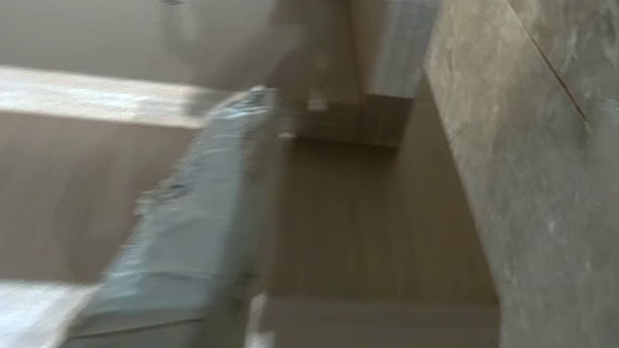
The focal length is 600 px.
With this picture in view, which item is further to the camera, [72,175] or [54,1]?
[54,1]

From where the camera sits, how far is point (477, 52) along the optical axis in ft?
1.459

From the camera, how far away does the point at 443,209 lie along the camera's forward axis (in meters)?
0.217

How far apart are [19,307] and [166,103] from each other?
8.6cm

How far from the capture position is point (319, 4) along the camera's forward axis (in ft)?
0.950

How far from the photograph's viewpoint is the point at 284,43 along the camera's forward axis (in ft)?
0.845

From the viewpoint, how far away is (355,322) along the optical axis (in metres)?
0.182

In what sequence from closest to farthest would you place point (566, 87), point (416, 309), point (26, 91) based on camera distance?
1. point (416, 309)
2. point (26, 91)
3. point (566, 87)

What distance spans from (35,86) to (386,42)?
12.6 cm

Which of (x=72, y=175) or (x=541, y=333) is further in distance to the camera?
(x=541, y=333)

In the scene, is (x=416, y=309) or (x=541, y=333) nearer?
(x=416, y=309)

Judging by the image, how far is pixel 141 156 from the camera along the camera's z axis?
22.0 centimetres

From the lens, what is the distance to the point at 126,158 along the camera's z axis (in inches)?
8.56

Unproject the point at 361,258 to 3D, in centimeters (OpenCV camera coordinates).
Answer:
(1.8, 2.7, 19.6)

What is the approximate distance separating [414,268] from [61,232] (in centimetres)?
10.9

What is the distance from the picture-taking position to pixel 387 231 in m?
0.206

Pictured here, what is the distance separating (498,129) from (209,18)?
220 mm

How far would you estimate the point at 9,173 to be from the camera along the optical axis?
0.675 ft

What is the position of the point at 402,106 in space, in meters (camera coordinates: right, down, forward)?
(0.037, -0.027, 0.230)

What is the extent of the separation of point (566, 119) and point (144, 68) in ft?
0.712

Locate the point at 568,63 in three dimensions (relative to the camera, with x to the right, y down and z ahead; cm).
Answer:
(14.3, -6.1, 31.1)

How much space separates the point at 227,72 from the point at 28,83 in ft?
0.226

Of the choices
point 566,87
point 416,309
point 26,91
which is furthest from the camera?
point 566,87
